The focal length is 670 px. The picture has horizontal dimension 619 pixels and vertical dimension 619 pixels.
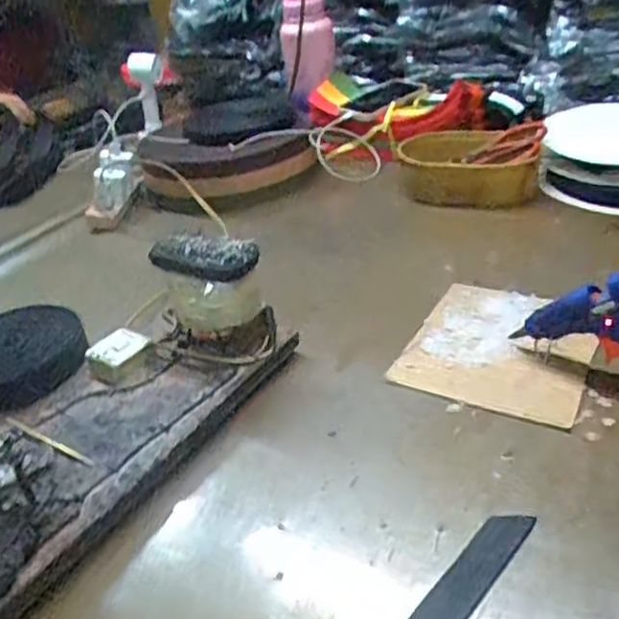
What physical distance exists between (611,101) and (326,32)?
1.504 feet

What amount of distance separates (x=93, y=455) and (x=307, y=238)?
52.2 centimetres

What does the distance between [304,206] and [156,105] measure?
0.45 meters

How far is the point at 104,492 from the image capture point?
1.600ft

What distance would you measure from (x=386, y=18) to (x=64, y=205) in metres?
0.63

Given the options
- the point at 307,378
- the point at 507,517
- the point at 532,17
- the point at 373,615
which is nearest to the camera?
the point at 373,615

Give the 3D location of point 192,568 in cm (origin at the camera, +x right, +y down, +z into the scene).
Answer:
(-7.8, 17.3, 45.3)

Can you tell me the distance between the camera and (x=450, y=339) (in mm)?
632

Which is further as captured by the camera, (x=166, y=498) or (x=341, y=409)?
(x=341, y=409)

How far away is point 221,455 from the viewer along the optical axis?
1.733ft

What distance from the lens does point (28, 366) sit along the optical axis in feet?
2.10

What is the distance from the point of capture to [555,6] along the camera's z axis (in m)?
0.96

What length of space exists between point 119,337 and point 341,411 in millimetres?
217

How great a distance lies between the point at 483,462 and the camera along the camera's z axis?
0.51m

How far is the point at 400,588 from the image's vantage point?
16.75 inches

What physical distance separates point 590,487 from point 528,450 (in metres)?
0.05

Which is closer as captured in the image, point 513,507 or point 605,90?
point 513,507

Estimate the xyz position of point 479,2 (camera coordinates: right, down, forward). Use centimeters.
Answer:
(25.6, -46.3, 99.2)

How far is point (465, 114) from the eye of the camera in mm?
980

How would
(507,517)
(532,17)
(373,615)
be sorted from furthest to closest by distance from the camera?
(532,17) → (507,517) → (373,615)

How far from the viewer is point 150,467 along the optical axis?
19.97 inches

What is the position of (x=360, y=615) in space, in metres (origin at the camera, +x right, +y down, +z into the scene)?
(0.031, 0.186, 0.412)

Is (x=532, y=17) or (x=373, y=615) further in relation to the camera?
(x=532, y=17)
